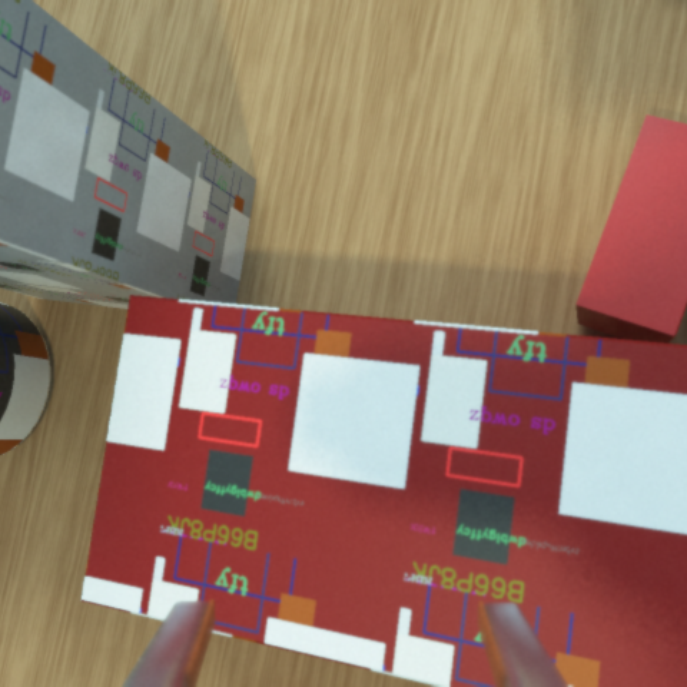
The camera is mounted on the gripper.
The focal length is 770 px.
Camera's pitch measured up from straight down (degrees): 19
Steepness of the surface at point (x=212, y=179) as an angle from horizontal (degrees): 90
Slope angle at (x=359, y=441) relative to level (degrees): 0
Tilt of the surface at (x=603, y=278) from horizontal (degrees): 0
